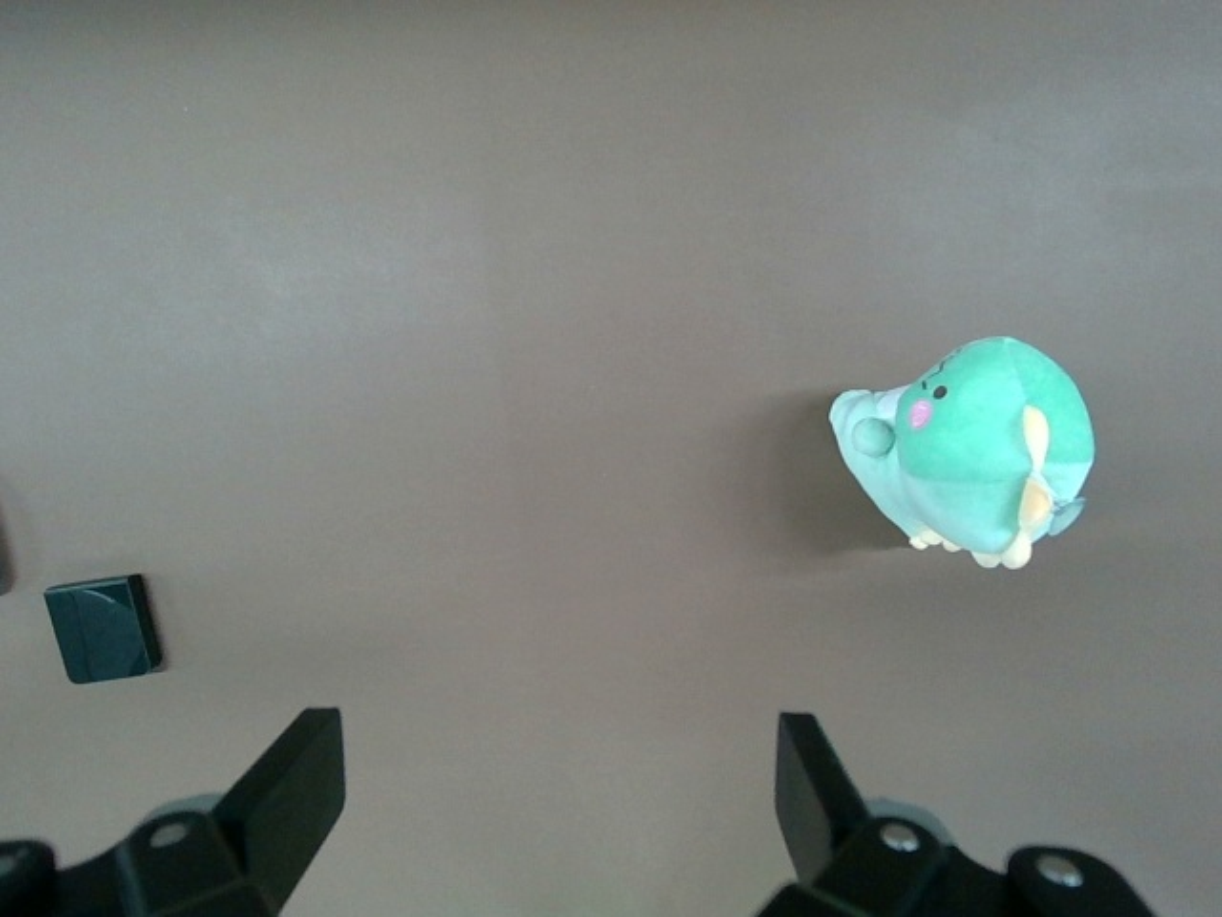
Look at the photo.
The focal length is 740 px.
12 cm: is the phone wider than that? No
what is distance of the phone to the camera
[centimeters] Number only. 60.3
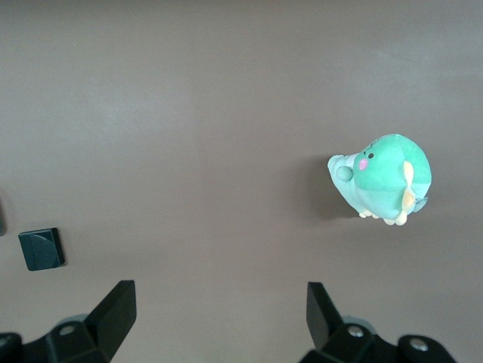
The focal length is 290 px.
20 cm: is the small black phone wider than that? No
what is distance of the small black phone to the camera
[centimeters] Number only. 60.5
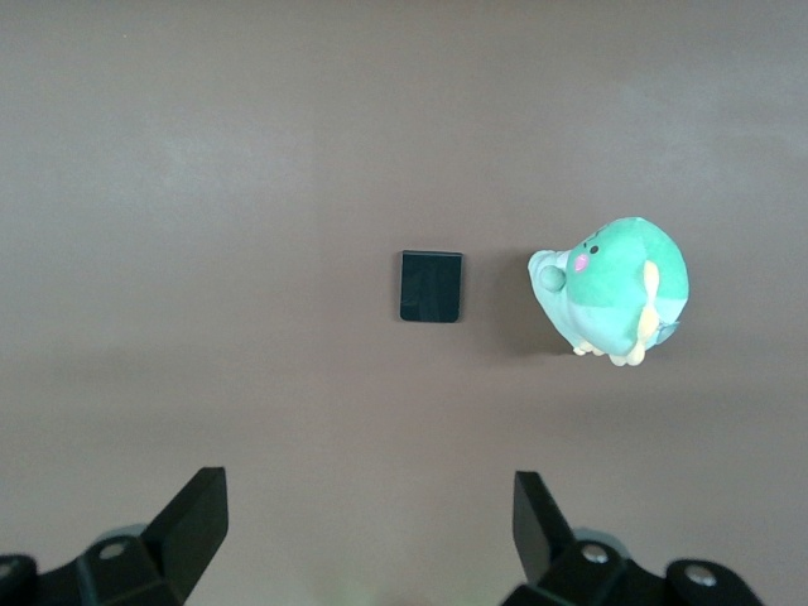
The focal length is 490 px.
what is distance of the plush to the camera
[centimeters] Number only. 41.7
